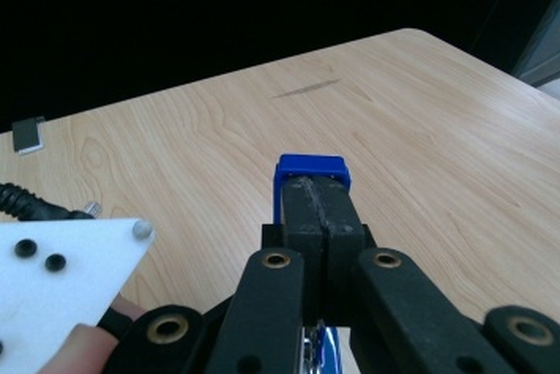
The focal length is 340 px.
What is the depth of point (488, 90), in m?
0.395
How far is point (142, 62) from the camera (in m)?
0.609
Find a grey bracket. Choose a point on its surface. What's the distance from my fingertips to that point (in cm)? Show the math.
Where the fingertips would meet: pixel (310, 209), depth ≈ 11.2 cm
Grey bracket: pixel (27, 134), depth ≈ 31.8 cm
Forward = object depth − fingertip depth = 31.8 − 11.2 = 20.6 cm
Right of the fingertips ≈ -24.8 cm
Down from the fingertips ≈ -5.7 cm
Distance = √(forward² + right² + down²) = √(20.6² + (-24.8)² + (-5.7)²) = 32.7 cm
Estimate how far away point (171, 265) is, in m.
0.234
